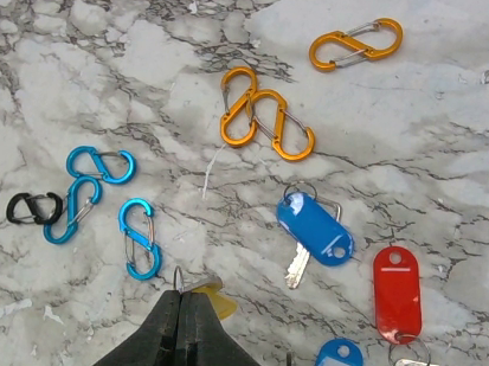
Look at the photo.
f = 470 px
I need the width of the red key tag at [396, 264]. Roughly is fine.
2 cm
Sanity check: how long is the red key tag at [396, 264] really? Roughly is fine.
5 cm
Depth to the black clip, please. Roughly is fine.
32 cm
